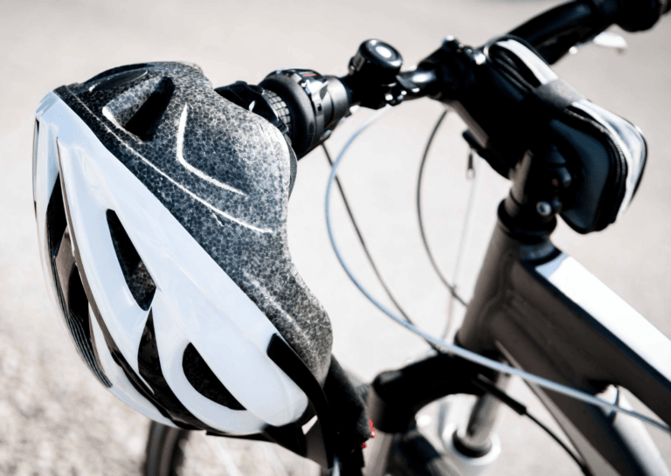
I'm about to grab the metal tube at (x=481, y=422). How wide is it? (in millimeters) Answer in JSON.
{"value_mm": 26}

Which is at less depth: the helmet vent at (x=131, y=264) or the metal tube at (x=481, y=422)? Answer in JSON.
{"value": "helmet vent"}

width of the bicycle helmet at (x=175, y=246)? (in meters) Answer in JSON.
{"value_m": 0.161}

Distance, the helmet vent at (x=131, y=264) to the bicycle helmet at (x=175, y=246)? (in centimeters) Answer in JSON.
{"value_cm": 4.0}

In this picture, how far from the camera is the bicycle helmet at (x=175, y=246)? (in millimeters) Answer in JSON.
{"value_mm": 501}

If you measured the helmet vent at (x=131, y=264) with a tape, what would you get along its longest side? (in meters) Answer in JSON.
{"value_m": 0.068}

